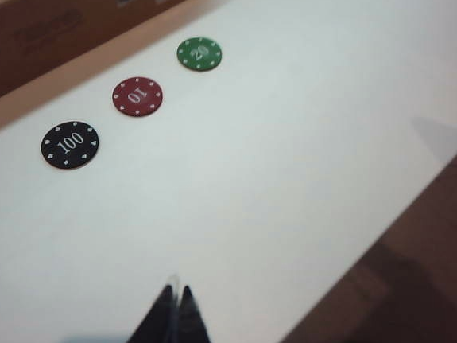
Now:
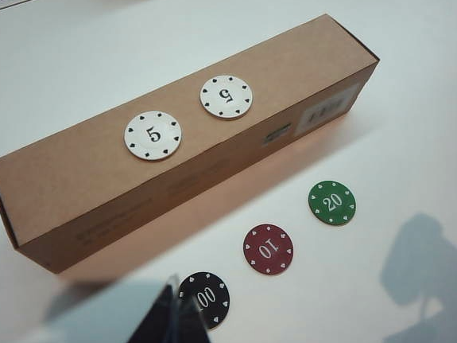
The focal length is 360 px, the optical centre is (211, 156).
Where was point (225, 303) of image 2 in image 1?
[93, 142]
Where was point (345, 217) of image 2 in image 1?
[212, 62]
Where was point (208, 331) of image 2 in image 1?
[77, 168]
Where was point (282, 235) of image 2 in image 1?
[151, 84]
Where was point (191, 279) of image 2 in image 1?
[57, 129]
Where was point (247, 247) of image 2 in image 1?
[116, 96]
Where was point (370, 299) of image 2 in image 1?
[239, 119]
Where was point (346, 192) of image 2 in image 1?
[212, 43]
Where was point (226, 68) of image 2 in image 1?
out of view
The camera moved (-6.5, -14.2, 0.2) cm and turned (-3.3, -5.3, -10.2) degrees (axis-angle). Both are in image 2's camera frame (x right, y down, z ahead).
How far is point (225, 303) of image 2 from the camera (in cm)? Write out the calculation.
Match in image 1: (93, 142)
Lens distortion: small
With the camera's turn undone = (93, 142) rotated by (3.3, 5.3, 10.2) degrees = (134, 104)
Parallax in y = 104 − 303 = -199 px
Pixels from centre = 104 − 156 = -52 px
Depth = (focal length × move down − pixels from centre × move ahead) / parallax = (360 × (-14.2) − (-52) × 0.2) / (-199) = (-5112 − (-10.4)) / (-199) = -5101.6 / (-199) = 25.6 cm
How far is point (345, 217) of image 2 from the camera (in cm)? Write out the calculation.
Match in image 1: (212, 62)
Lens distortion: small
With the camera's turn undone = (212, 62) rotated by (3.3, 5.3, 10.2) degrees = (264, 44)
Parallax in y = 44 − 217 = -173 px
Pixels from centre = 44 − 156 = -112 px
Depth = (focal length × move down − pixels from centre × move ahead) / parallax = (360 × (-14.2) − (-112) × 0.2) / (-173) = (-5112 − (-22.4)) / (-173) = -5089.6 / (-173) = 29.4 cm
